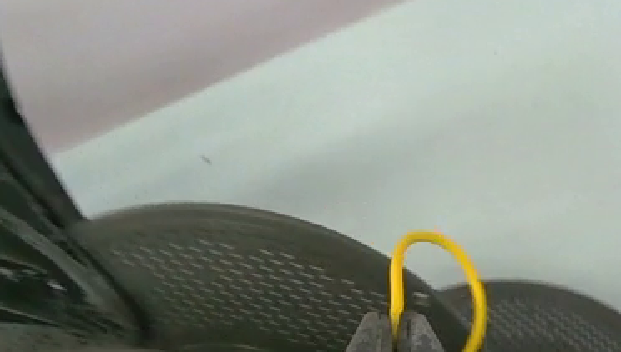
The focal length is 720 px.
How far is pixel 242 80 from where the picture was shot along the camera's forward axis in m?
0.682

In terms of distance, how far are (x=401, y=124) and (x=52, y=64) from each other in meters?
0.328

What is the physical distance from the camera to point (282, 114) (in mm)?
635

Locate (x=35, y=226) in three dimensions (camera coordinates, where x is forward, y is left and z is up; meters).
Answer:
(0.225, 0.081, -0.016)

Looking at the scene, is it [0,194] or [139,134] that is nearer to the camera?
[0,194]

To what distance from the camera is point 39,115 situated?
0.721m

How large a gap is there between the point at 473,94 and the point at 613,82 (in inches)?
4.48

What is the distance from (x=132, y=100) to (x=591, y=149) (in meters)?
0.446

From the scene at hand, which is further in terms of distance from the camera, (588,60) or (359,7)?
(359,7)

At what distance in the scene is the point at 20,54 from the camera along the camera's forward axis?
0.679m

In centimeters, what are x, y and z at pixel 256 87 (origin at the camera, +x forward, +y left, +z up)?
(67.0, 4.6, 7.8)

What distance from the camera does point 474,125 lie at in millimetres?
571

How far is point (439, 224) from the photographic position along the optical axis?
51.4cm

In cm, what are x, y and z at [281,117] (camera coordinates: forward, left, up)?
(63.4, 2.3, 4.9)

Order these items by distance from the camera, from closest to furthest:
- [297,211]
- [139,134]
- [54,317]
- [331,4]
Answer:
[54,317], [297,211], [139,134], [331,4]

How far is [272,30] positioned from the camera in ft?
2.468

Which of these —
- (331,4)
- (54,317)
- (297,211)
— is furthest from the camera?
(331,4)

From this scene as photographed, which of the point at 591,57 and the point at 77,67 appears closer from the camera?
the point at 591,57

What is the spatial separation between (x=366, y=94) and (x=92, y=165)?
0.801ft

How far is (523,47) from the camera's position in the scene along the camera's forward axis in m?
0.620

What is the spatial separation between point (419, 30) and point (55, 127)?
36.1cm

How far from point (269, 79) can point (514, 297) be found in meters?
0.360

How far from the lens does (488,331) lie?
374 mm
